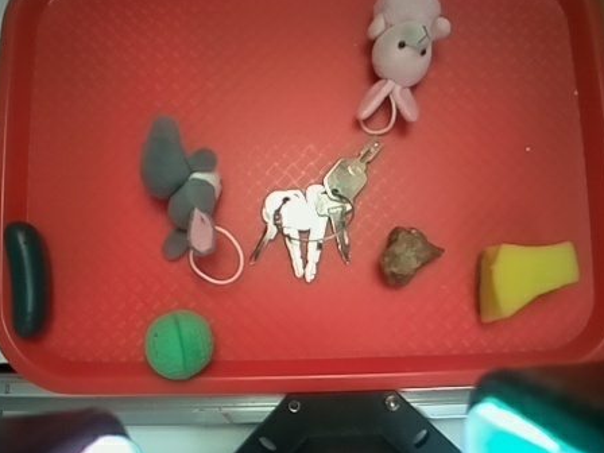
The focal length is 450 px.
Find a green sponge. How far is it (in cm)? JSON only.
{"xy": [526, 279], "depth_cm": 25.8}
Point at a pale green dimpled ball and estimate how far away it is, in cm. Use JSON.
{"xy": [179, 343], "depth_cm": 25.7}
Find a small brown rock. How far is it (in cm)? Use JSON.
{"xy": [410, 254], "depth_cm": 25.8}
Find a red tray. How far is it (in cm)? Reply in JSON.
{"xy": [305, 30], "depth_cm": 29.8}
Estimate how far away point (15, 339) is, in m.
0.271
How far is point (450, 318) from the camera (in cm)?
28.8
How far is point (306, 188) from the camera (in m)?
0.291
